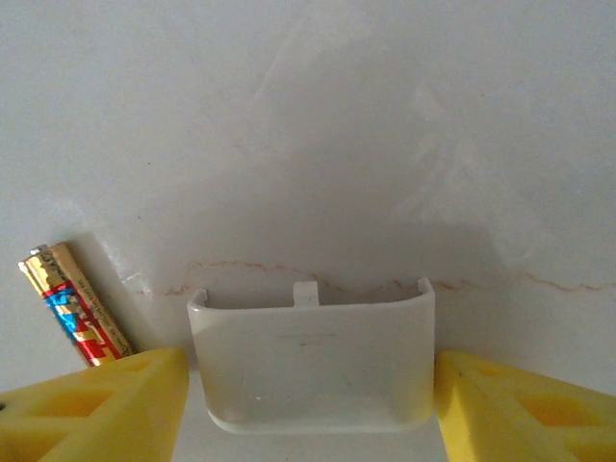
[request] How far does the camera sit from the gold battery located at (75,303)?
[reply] The gold battery located at (75,303) appears at a camera distance of 3.4 inches.
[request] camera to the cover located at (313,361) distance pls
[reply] The distance from the camera to the cover located at (313,361) is 3.0 inches.
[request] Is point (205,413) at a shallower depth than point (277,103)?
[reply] No
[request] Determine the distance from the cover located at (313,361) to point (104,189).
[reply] Taking depth into account, the cover located at (313,361) and point (104,189) are 2.3 inches apart.
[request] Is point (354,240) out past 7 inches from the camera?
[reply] No
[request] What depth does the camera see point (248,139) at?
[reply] Measured from the camera, point (248,139) is 3.1 inches away.
